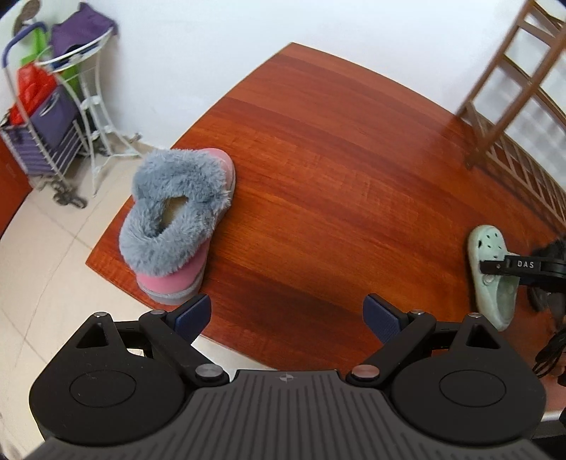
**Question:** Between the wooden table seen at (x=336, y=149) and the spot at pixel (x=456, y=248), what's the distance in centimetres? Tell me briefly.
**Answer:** I'd say 24.7 cm.

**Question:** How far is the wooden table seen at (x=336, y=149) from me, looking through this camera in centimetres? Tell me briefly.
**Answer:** Looks like 39.6 cm.

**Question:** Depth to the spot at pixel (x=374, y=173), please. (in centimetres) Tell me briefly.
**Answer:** Estimated at 38.6 cm.

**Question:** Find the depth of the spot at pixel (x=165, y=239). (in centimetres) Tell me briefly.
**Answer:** It's 18.1 cm away.

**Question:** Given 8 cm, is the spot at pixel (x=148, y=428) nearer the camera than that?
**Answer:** Yes

